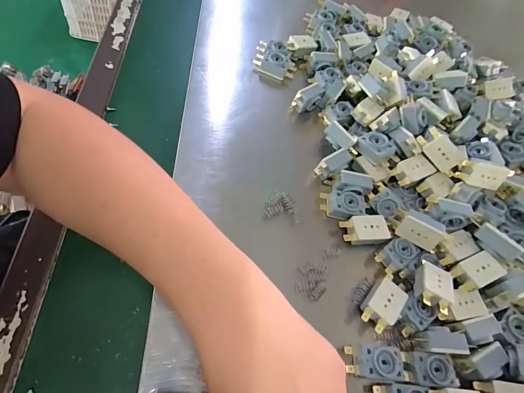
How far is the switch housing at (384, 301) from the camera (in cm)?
31.0
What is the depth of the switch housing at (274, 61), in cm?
46.0
